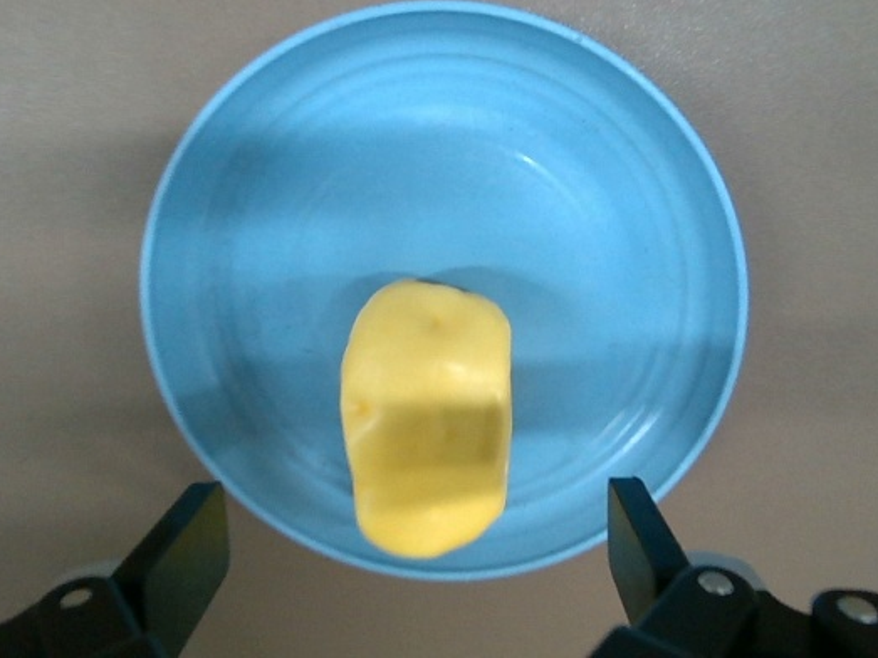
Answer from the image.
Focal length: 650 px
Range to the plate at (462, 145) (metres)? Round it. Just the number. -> 0.22
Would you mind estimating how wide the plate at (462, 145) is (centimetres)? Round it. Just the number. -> 19
